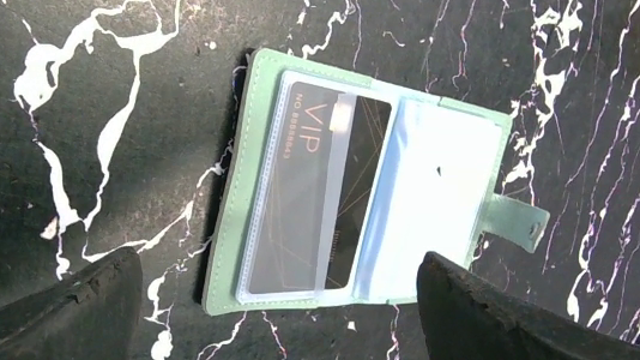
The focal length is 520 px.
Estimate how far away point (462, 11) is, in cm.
23.8
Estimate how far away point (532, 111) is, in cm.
28.5
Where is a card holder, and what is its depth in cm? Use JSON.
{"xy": [363, 169], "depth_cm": 22.1}
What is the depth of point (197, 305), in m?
0.208
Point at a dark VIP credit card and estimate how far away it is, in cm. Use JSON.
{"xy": [293, 211], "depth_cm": 20.9}
